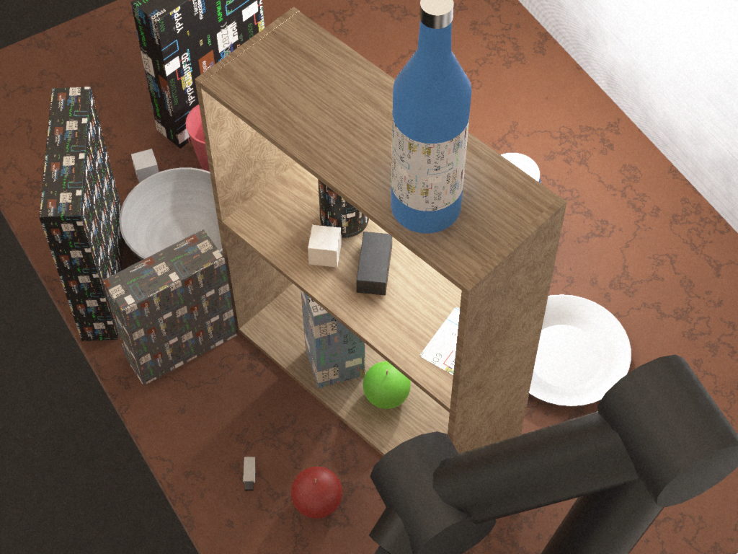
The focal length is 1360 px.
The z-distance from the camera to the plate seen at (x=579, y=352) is 200 cm.
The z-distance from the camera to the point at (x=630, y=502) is 134 cm.
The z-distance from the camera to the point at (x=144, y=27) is 202 cm.
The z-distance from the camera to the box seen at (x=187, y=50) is 207 cm.
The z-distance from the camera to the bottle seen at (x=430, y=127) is 130 cm.
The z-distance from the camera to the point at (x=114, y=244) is 203 cm.
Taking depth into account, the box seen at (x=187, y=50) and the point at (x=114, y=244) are 32 cm apart.
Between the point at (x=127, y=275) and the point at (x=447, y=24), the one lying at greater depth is the point at (x=127, y=275).
